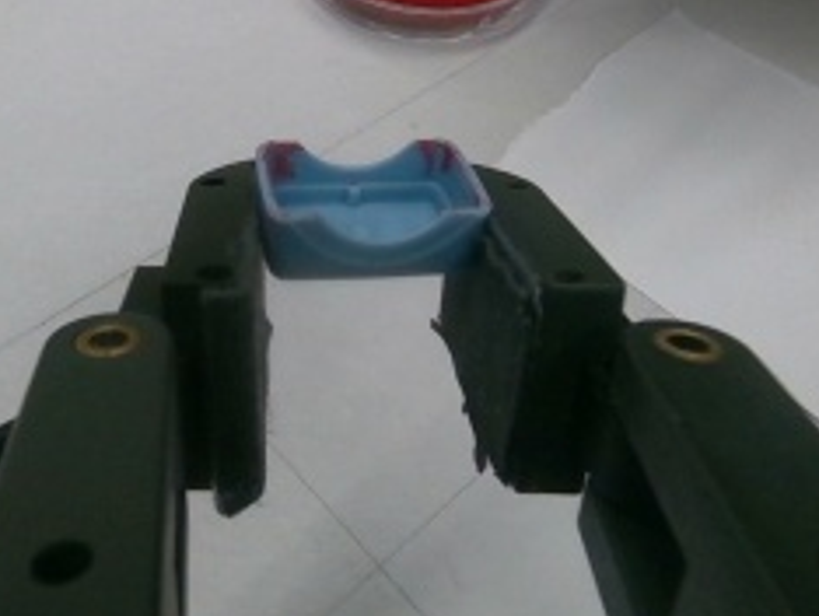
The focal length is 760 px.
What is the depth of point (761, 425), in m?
0.067
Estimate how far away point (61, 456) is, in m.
0.064
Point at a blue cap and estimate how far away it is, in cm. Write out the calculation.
Position in the image: (369, 208)
Edges: (264, 212), (492, 207)
Size in the image = sqrt((492 - 264)^2 + (212 - 207)^2) = 228 px
Actual size: about 3.1 cm
Depth = focal length * actual size / size in the image = 760 * 3.1 / 228 = 10.3 cm
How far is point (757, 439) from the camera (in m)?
0.066
